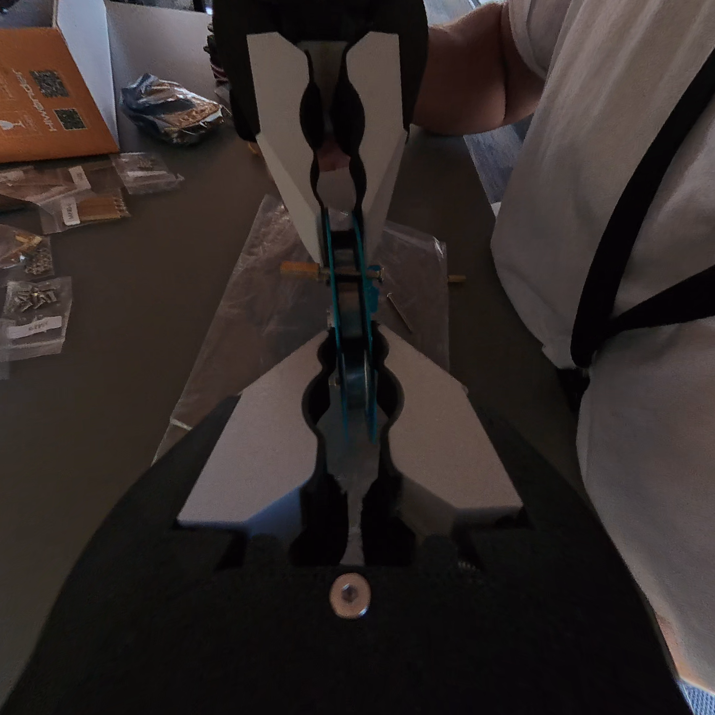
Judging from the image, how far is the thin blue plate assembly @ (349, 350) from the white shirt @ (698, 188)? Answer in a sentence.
It's about 0.160 m.
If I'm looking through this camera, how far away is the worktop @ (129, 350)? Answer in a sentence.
I'd say 0.226 m.
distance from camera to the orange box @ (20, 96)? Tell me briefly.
0.258 m, roughly.
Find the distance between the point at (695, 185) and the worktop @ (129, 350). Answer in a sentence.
That's roughly 0.312 m.
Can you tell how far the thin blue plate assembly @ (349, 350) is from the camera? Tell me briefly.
About 0.136 m.
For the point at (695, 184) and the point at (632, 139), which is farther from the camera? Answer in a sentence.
I think the point at (632, 139).
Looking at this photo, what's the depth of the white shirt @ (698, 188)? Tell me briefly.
Approximately 0.141 m.
